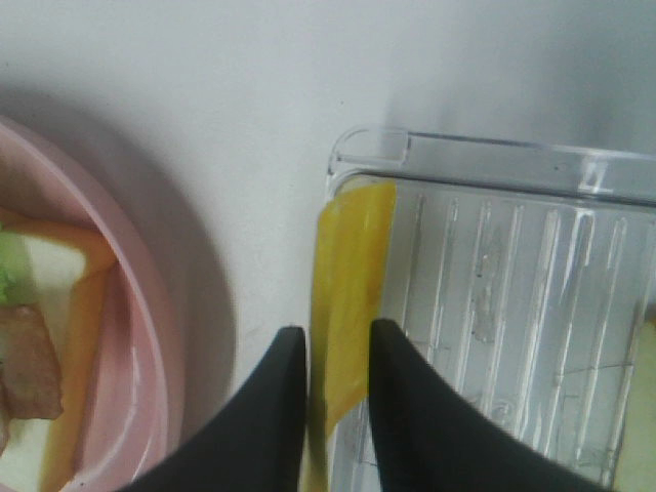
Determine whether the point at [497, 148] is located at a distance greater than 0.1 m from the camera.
Yes

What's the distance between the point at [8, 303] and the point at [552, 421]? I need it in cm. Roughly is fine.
20 cm

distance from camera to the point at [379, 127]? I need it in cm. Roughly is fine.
18 cm

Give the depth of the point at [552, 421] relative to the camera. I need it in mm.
190 mm

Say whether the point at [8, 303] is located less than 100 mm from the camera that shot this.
No

